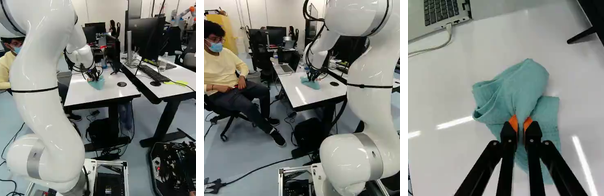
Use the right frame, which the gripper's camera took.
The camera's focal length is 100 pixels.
**Question:** From this vantage point, how far off is the green towel @ x=527, y=84, in mm? Leave out the unit.
**Answer:** 176

**Question:** Which is nearer in depth, the desk @ x=446, y=94 or the laptop @ x=436, y=18?
**Answer:** desk

**Question:** Determine whether the surface at x=573, y=113 is positioned at a distance of less than 250 mm from the camera.
**Answer:** Yep.

